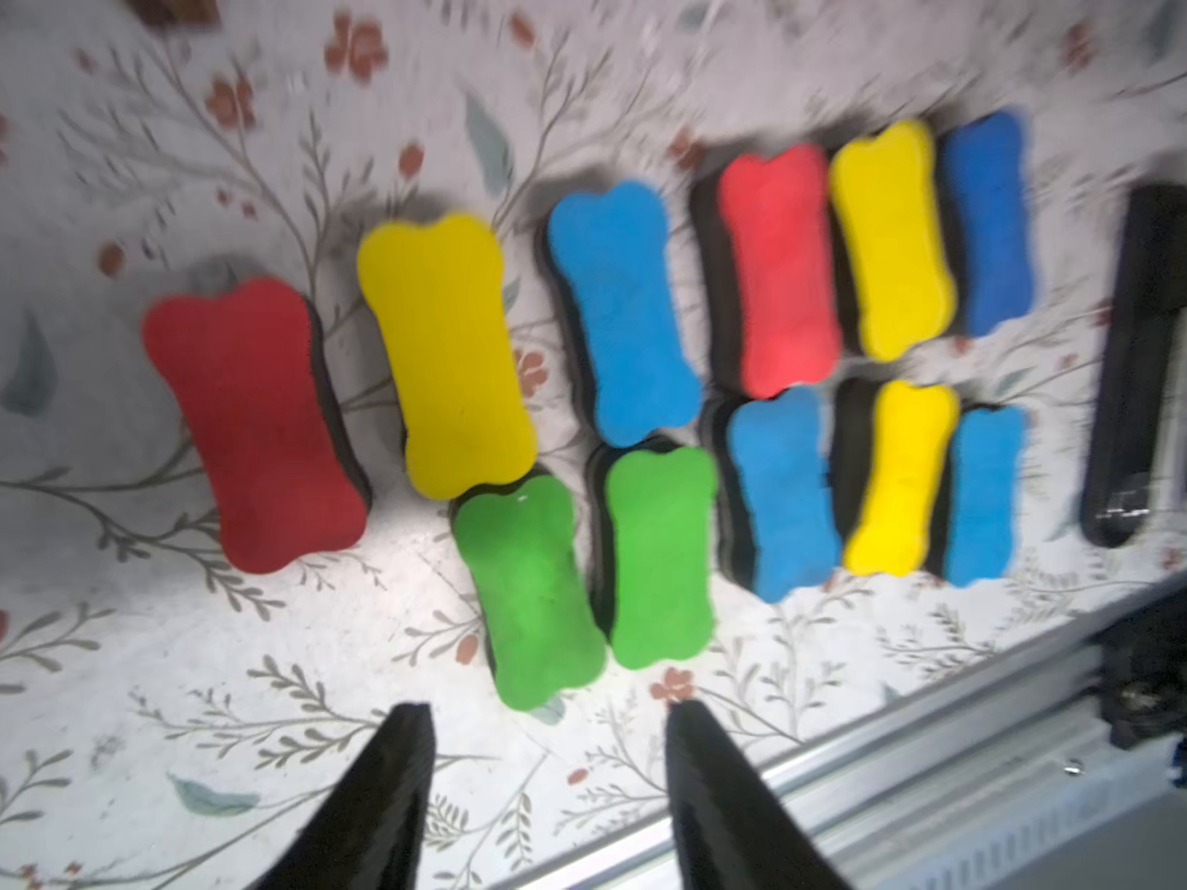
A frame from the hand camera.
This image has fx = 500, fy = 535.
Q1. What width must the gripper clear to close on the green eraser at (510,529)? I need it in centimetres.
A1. 3.2 centimetres

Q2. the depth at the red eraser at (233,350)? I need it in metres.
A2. 0.121 metres

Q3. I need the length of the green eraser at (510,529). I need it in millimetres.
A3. 64 millimetres

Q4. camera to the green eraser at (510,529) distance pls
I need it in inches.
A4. 5.9 inches

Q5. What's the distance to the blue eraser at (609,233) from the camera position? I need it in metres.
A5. 0.142 metres

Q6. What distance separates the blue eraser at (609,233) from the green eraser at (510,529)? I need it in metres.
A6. 0.086 metres

